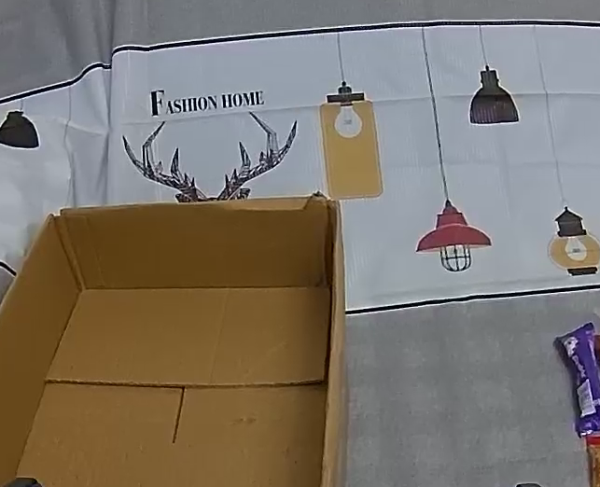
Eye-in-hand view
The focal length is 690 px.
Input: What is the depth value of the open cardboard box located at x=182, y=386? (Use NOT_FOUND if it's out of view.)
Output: 605 millimeters
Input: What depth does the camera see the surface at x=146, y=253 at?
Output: 689 millimeters
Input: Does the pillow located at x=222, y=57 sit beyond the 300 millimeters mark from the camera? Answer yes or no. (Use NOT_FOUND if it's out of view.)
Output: NOT_FOUND
